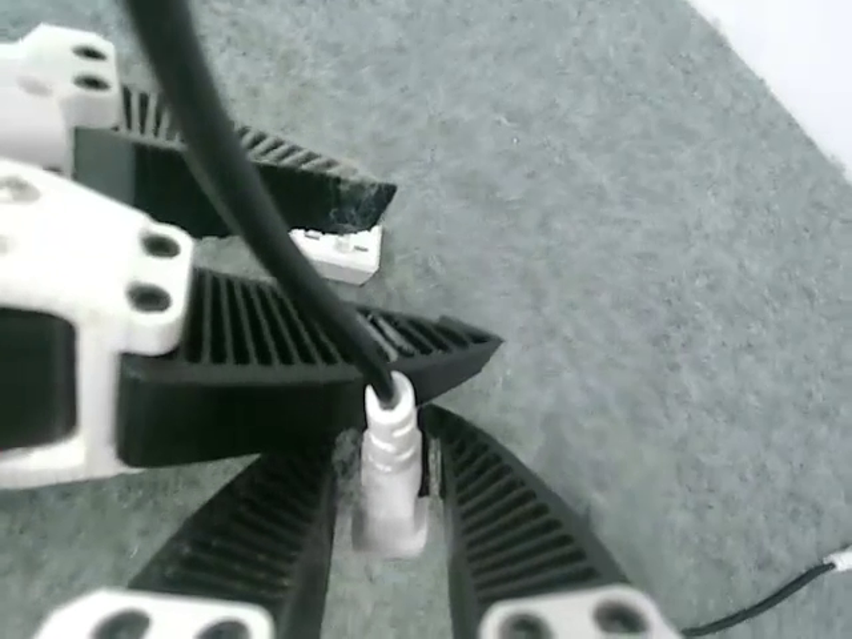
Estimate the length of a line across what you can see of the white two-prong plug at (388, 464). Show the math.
Actual span ~ 1.2 cm
Opposite edges: (361, 464), (422, 464)
Apparent span = 422 - 361 = 61 px
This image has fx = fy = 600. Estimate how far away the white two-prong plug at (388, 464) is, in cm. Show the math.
Depth = focal length * actual span / apparent span = 600 * 1.2 / 61 = 11.8 cm
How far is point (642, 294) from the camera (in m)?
0.315
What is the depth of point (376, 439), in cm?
11.0
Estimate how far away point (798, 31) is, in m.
0.359
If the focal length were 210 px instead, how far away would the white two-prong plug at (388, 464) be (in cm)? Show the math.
Depth = focal length * actual span / apparent span = 210 * 1.2 / 61 = 4.1 cm
